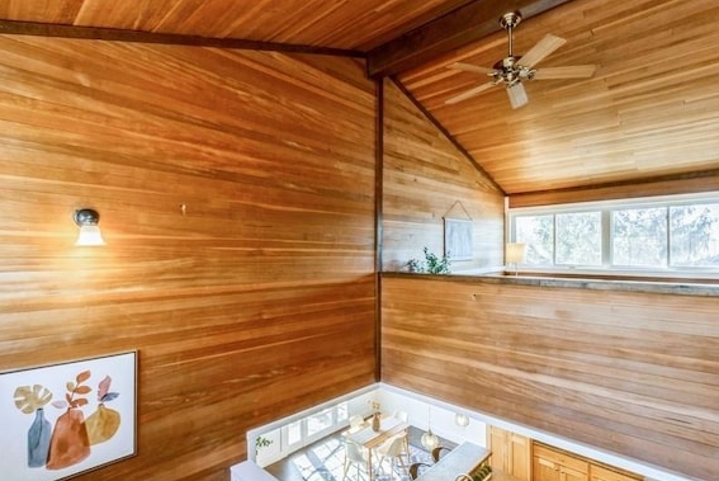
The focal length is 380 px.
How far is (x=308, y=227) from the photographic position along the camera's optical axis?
3673 millimetres

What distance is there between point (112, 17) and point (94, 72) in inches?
14.5

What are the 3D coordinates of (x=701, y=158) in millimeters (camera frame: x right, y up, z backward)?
(4536, 1086, -4953)

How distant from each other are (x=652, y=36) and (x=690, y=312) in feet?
8.18

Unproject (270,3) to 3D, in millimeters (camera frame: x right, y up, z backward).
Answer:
(-626, 1674, -2712)

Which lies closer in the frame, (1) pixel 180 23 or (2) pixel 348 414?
(1) pixel 180 23

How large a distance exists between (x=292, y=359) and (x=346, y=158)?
7.01 ft

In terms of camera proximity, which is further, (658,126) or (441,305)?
(658,126)

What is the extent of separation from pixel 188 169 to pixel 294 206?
99 centimetres

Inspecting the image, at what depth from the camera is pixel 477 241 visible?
6153mm

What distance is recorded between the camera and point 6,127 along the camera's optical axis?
7.26ft

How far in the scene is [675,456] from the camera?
2489 mm

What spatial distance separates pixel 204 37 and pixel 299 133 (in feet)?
3.50

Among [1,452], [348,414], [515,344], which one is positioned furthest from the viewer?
[348,414]

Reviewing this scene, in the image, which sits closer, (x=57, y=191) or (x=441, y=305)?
(x=57, y=191)

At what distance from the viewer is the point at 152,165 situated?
8.96ft

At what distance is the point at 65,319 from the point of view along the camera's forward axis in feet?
7.80

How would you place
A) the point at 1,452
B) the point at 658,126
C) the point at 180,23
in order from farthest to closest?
the point at 658,126, the point at 180,23, the point at 1,452

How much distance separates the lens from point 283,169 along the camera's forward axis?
137 inches

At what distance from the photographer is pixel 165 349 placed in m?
2.77

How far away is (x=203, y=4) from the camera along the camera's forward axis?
8.29ft

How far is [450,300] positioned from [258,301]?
5.91 ft

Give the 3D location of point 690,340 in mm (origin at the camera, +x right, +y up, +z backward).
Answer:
(2182, -662, -2436)
